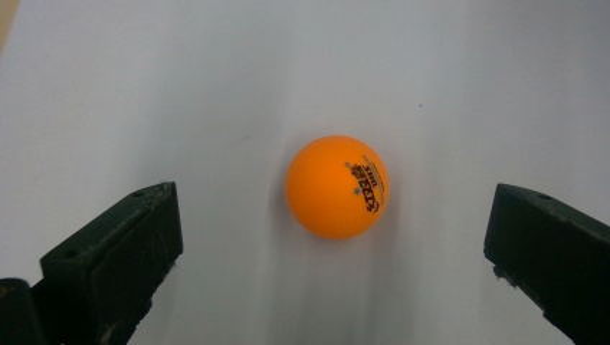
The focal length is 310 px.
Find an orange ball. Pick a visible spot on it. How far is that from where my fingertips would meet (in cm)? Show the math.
Where the fingertips would meet: pixel (331, 193), depth ≈ 11.4 cm
Orange ball: pixel (337, 181), depth ≈ 10.6 cm
Ahead = object depth - fingertip depth = 10.6 - 11.4 = -0.8 cm
Right of the fingertips ≈ 0.1 cm
Down from the fingertips ≈ -0.4 cm
Total distance = √(ahead² + right² + down²) = √((-0.8)² + 0.1² + (-0.4)²) = 0.9 cm
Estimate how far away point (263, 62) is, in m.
0.164
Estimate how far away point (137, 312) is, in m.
0.066
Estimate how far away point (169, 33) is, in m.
0.176
